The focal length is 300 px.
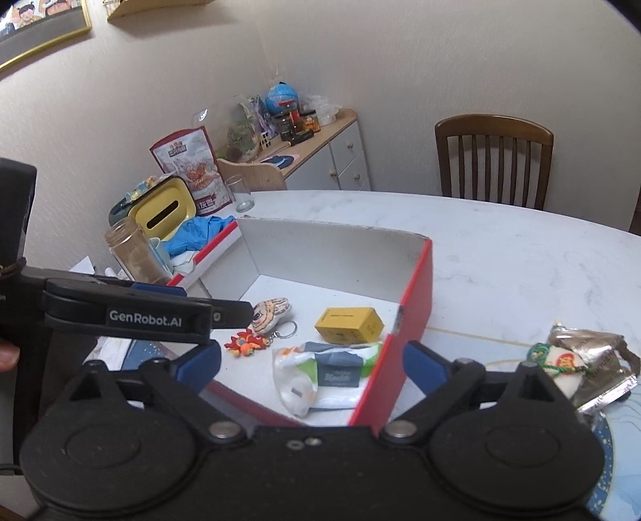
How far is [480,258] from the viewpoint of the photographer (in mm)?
386

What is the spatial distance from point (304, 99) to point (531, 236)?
101.6 cm

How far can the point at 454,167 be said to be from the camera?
0.993 metres

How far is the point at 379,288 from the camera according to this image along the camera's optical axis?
366 mm

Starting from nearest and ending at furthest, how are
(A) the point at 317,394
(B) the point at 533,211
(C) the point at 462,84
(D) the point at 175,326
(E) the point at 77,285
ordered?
(E) the point at 77,285
(D) the point at 175,326
(A) the point at 317,394
(B) the point at 533,211
(C) the point at 462,84

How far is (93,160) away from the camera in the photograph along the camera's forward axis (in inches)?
22.68

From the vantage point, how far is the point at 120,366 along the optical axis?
15.61 inches

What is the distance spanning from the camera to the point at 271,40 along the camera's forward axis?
967 mm

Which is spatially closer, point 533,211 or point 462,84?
point 533,211

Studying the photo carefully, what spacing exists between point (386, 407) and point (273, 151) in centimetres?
89.0

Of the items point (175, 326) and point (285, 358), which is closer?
point (175, 326)

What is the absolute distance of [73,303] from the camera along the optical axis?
9.8 cm

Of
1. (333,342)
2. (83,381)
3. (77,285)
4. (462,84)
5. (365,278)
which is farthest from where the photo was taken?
(462,84)

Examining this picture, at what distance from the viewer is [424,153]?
107.7 cm

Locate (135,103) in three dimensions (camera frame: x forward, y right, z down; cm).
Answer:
(63.5, -51.2, -48.6)

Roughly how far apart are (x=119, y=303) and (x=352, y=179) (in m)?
1.085

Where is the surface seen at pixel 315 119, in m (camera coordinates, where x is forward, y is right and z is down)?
(0.978, 0.003, -0.559)

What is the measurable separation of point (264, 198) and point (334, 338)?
49.0 centimetres

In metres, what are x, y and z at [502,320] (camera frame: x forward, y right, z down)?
(0.303, 0.225, 0.056)

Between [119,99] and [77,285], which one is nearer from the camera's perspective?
[77,285]

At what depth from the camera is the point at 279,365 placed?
287mm

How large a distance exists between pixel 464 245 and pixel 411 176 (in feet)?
2.850

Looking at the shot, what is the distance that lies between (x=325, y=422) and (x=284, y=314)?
0.152 m
